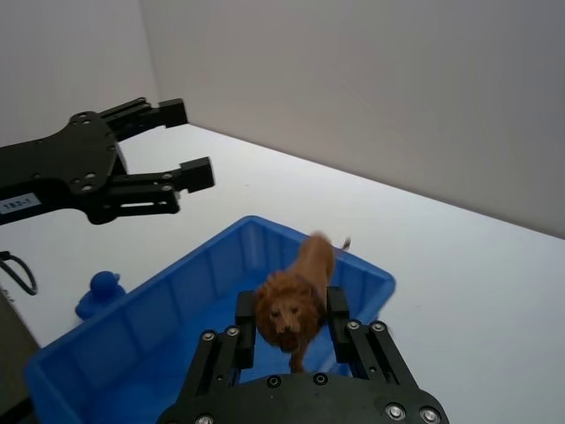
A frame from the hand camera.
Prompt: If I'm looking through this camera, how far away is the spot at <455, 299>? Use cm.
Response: The depth is 36.9 cm.

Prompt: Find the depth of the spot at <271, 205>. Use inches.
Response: 21.2 in from the camera.

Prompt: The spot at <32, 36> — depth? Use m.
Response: Looks like 0.642 m.

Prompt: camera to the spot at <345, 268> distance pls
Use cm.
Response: 32.5 cm from the camera.

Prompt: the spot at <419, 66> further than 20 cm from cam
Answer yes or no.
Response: yes

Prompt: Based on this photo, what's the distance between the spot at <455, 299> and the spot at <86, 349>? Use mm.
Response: Roughly 353 mm.

